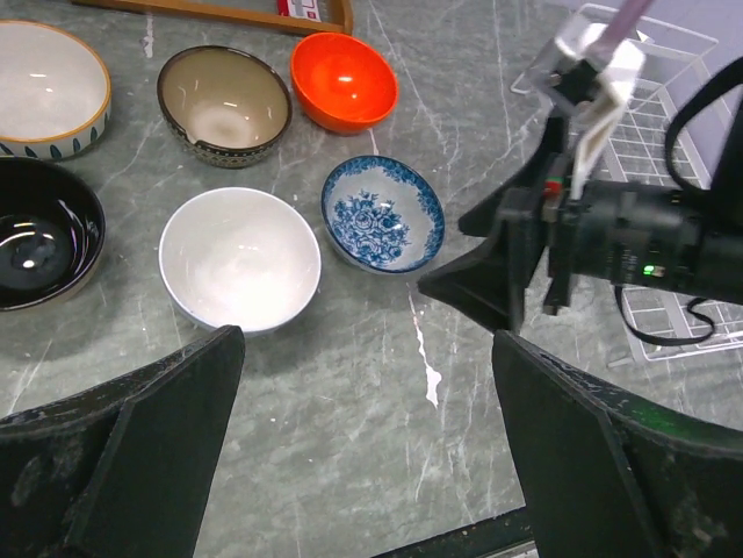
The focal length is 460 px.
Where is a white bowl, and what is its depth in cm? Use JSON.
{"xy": [238, 250], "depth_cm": 38.8}
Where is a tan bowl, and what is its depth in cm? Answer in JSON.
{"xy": [225, 104], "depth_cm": 43.3}
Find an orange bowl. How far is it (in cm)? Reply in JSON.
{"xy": [344, 81], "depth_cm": 49.0}
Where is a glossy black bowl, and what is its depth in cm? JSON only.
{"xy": [52, 223], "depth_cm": 33.9}
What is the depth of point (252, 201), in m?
0.36
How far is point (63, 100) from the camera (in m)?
0.38
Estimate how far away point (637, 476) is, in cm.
6.8
